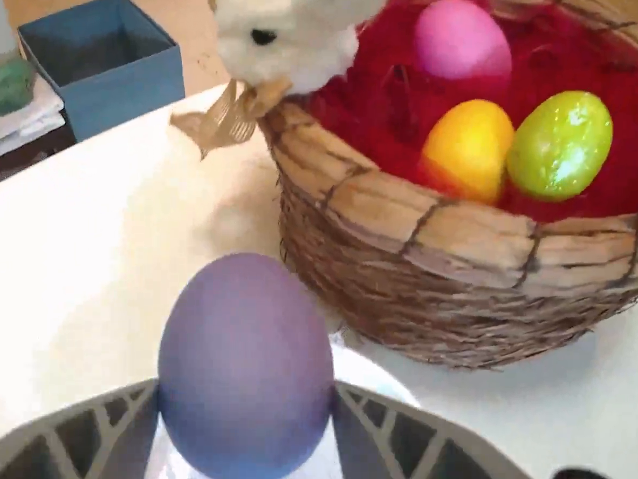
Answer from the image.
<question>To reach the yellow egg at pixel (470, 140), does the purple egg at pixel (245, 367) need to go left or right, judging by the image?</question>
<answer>Right</answer>
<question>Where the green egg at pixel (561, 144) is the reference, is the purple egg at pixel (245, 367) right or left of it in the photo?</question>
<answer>Left</answer>
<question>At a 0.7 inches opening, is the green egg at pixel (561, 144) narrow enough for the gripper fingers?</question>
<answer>No</answer>
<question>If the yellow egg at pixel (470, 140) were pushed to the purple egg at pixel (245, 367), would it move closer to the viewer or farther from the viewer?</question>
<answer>Closer</answer>
